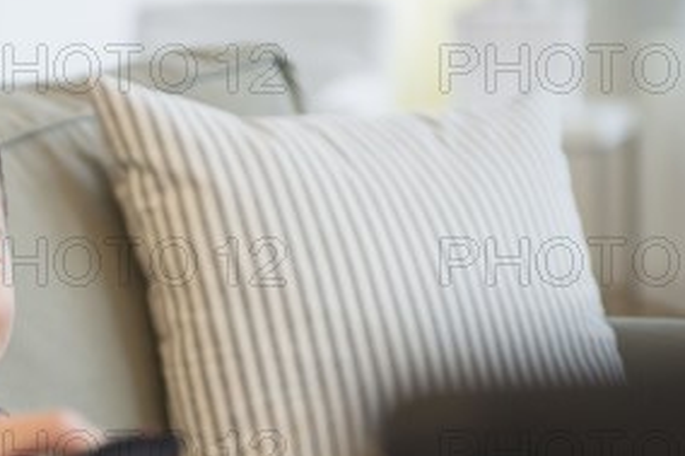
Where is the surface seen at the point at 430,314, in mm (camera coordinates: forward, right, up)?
(1710, 77, -76)

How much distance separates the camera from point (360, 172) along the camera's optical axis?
5.78 feet

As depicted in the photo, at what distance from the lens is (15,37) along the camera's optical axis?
4145mm

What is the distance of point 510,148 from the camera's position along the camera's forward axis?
1.84 meters

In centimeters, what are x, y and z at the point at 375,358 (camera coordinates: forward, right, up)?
(169, 3, -11)

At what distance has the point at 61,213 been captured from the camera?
67.1 inches

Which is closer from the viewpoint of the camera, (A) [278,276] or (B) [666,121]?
(A) [278,276]

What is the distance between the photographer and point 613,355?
5.76 feet

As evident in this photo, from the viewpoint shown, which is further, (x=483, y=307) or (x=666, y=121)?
(x=666, y=121)

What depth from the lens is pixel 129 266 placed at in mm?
1733

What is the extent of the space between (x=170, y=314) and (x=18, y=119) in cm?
23

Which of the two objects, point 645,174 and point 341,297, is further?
point 645,174

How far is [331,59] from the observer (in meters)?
2.23

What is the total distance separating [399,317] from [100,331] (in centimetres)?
26

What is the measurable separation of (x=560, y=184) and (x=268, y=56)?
320 mm

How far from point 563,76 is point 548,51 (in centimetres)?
20

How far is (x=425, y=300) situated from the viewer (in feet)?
5.62

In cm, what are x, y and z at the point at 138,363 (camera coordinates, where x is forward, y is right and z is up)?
(170, -18, -12)

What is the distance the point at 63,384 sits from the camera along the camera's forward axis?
1.63m

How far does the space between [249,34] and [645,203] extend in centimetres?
100

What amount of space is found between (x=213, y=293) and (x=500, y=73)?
2.30 metres
